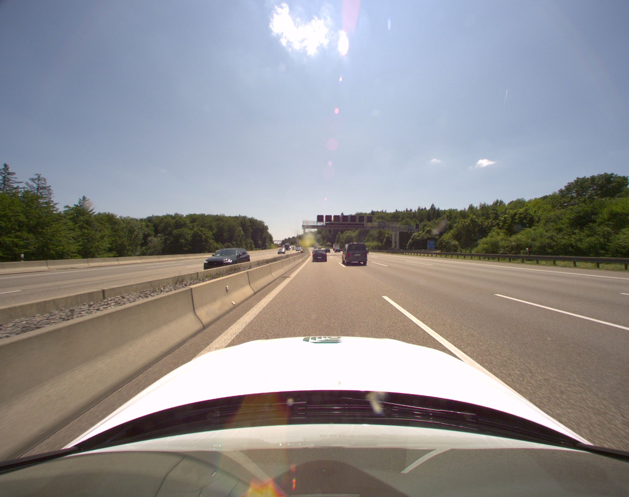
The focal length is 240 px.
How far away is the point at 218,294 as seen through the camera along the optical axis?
563cm

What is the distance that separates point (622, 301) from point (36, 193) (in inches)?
3146

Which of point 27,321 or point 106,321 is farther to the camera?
point 27,321

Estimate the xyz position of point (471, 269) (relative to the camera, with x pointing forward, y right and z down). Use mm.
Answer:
(15452, 10033, 1416)

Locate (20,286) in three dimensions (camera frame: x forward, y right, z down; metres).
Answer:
(11.11, -14.08, 1.83)

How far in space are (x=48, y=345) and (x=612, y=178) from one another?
9119 centimetres

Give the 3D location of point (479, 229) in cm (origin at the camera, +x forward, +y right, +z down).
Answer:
(3684, 2509, -273)

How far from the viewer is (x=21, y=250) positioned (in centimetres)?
4126

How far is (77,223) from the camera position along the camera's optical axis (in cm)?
5965

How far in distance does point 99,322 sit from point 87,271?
2385 centimetres

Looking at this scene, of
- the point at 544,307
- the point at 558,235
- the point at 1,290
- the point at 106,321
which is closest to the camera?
the point at 106,321

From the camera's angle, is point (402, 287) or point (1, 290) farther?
point (1, 290)

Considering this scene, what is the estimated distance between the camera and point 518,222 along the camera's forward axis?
29387mm

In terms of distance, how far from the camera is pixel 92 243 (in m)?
53.6

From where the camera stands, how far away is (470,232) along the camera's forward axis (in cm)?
3820

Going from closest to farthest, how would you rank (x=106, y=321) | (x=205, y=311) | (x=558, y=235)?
(x=106, y=321) < (x=205, y=311) < (x=558, y=235)

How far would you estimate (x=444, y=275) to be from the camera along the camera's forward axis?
12463 millimetres

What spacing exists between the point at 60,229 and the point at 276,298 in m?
62.5

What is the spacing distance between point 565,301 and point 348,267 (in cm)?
1286

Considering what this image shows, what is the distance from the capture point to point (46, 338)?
216cm

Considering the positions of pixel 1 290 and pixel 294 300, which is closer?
pixel 294 300

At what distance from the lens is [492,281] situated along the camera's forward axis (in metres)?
9.98

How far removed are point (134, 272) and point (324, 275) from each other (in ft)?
49.1
